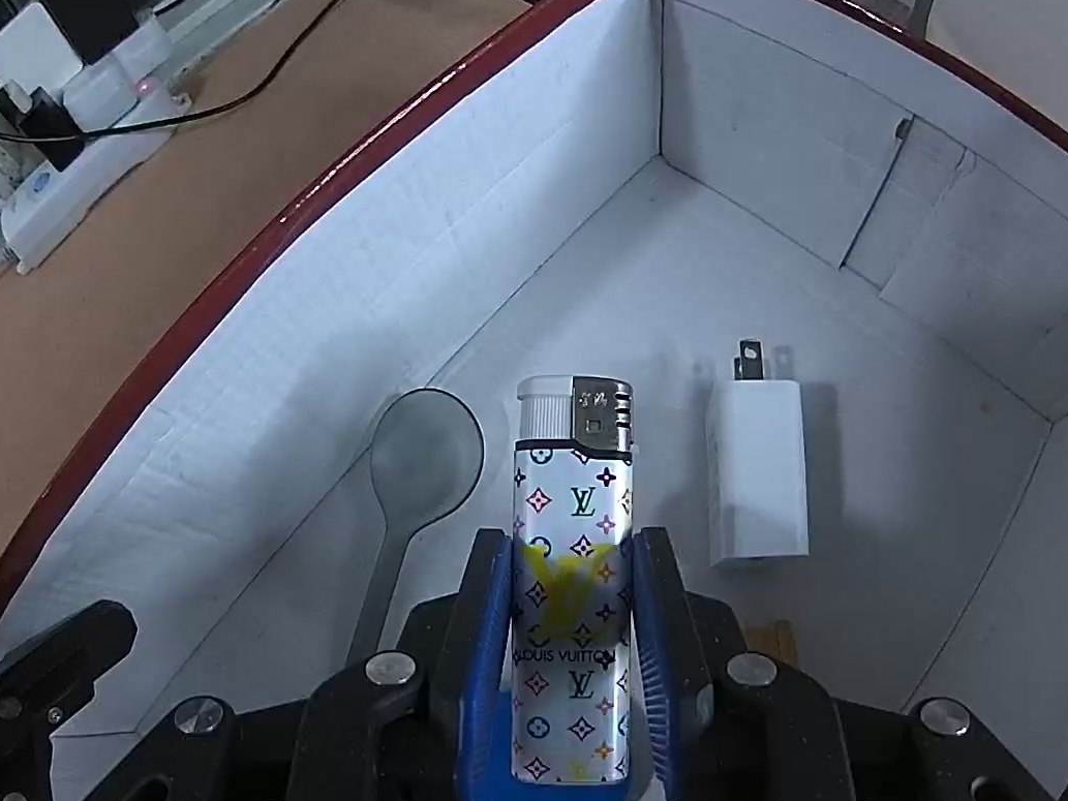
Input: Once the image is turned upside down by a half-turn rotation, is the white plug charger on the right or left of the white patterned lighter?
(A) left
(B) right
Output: (A) left
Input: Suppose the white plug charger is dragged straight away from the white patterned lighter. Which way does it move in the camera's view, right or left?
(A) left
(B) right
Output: (B) right
